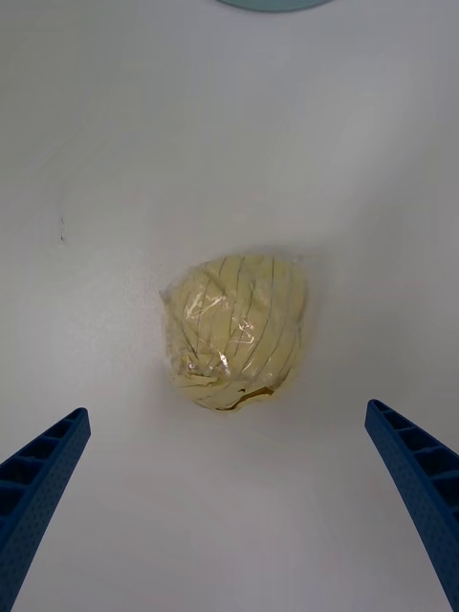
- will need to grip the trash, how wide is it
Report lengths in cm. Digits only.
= 5.5
